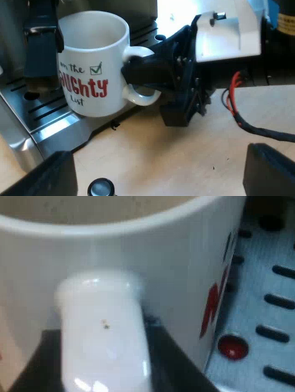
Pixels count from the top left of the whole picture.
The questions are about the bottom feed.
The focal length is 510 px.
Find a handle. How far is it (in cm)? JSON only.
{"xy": [106, 355], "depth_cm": 8.8}
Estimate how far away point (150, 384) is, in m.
0.09
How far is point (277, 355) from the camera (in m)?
0.18
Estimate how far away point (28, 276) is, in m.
0.11
